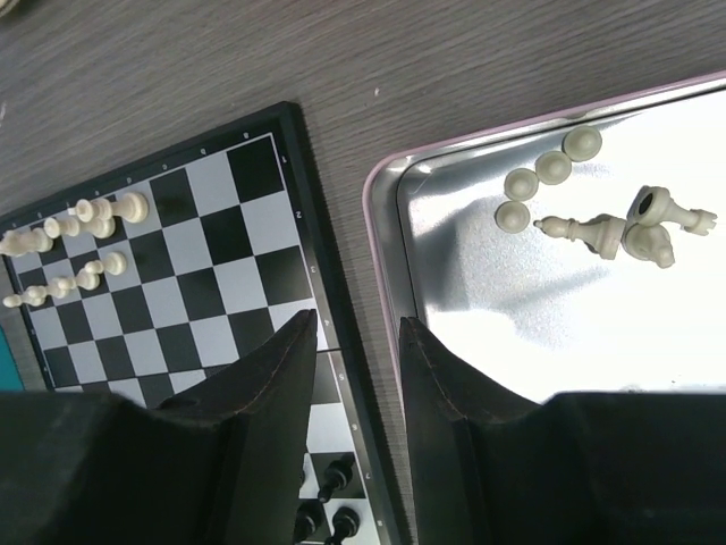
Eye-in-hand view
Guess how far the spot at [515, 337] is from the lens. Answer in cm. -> Approx. 23.3 cm.
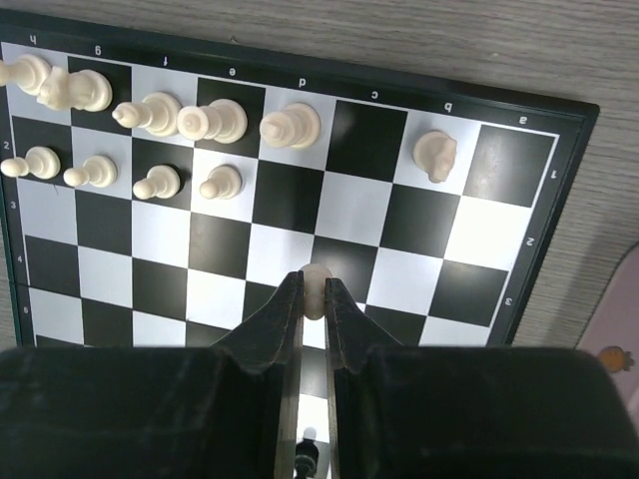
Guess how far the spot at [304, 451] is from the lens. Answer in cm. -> Approx. 23.2 cm.
